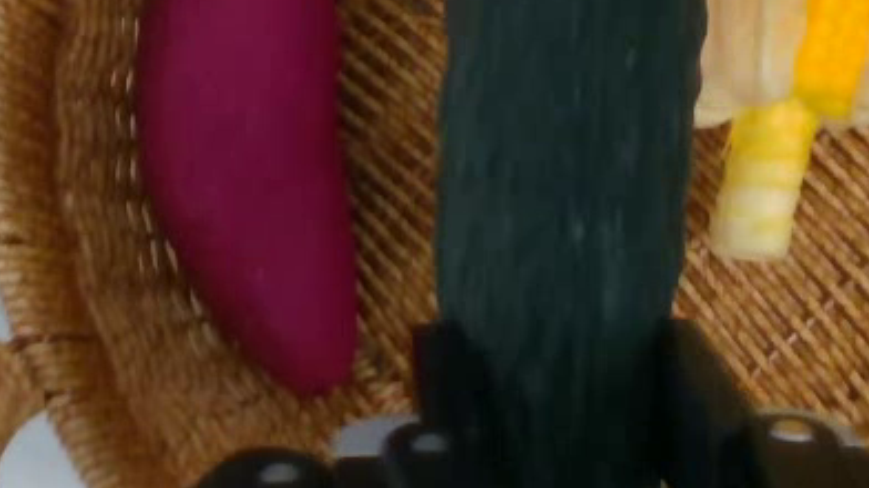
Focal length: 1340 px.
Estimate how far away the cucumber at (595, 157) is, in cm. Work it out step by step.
Real span ≈ 3.3 cm
Edge pixels: (440, 151), (688, 161)
Span in pixels = sqrt((688 - 440)^2 + (161 - 151)^2) = 248 px
Depth = focal length * real span / span in pixels = 1340 * 3.3 / 248 = 17.8 cm
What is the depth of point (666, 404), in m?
0.175
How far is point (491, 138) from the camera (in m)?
0.179
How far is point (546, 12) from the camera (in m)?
0.174
